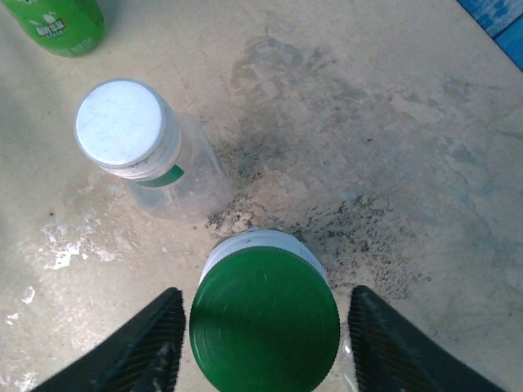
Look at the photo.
Input: Asked to hand over the right-hand one of the two as seen in the picture, which would you give, the cap at column 264, row 322 or the white bottle at column 129, row 132?
Output: the cap
Input: Going left to right through the image, is the white bottle at column 129, row 132 the first of the cap at column 264, row 322 and the white bottle at column 129, row 132 you would count?
Output: yes
Input: If the gripper swept sideways toward the green bottle at column 66, row 28, which of its sides, right or left, would the gripper reach first, as seen from the camera?
Output: right
Input: If a hand at the photo's centre reaches for the green bottle at column 66, row 28, does it go right or left?
Output: left
Input: Does reaching the white bottle at column 129, row 132 with the camera take a longer move than reaching the green bottle at column 66, row 28?
Output: no
Input: If you scatter-plot the objects' pixel coordinates on matplotlib's default y-up axes without inverting them, which of the cap at column 264, row 322 or the white bottle at column 129, row 132 is plotted higher?
Output: the cap
